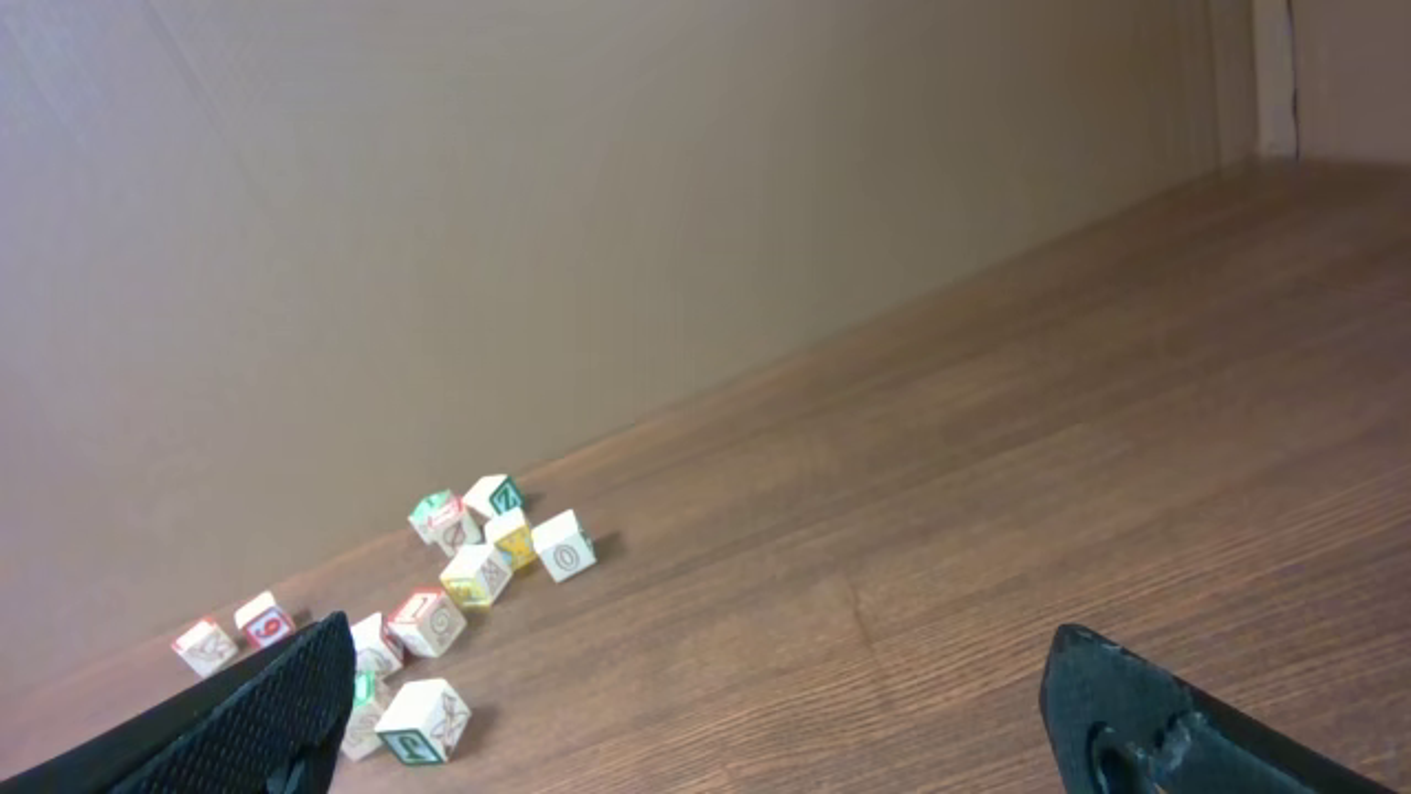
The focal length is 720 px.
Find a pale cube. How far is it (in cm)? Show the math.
Location: (428, 620)
Endpoints: (405, 645), (451, 598)
Size in the image = sqrt((451 - 405)^2 + (645 - 598)^2) = 66 px
True size ≈ 3.9 cm
Distance = focal length * true size / size in the image = 720 * 3.9 / 66 = 42.5 cm
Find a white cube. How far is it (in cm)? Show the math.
Location: (424, 720)
Endpoints: (392, 700), (454, 743)
Size in the image = sqrt((454 - 392)^2 + (743 - 700)^2) = 75 px
True size ≈ 3.9 cm
Distance = focal length * true size / size in the image = 720 * 3.9 / 75 = 37.4 cm
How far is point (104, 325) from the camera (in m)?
0.567
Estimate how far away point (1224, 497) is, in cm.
31.2
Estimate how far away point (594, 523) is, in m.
0.514
